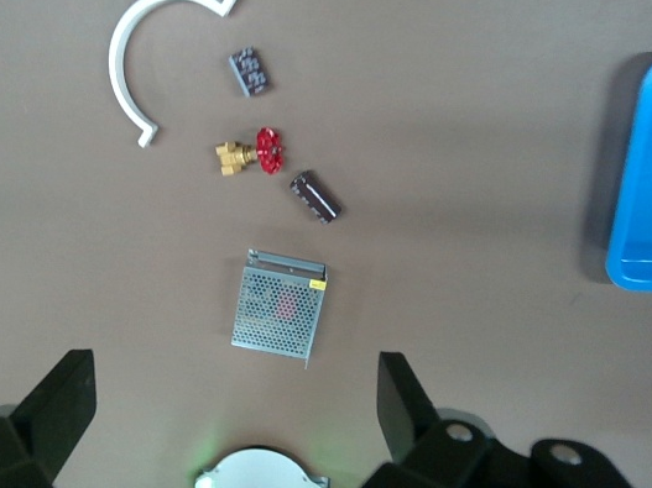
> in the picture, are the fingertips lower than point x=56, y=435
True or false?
False
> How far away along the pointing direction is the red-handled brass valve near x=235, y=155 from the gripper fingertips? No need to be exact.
39 centimetres
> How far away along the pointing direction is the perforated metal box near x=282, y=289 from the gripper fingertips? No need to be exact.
40 centimetres
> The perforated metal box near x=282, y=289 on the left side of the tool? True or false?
False
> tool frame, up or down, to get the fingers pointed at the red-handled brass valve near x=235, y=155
Up
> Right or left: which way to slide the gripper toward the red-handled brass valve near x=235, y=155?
Left
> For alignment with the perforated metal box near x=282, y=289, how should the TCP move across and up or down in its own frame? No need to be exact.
Right by 3 centimetres / down by 8 centimetres
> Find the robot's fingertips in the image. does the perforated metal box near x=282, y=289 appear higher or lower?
Higher
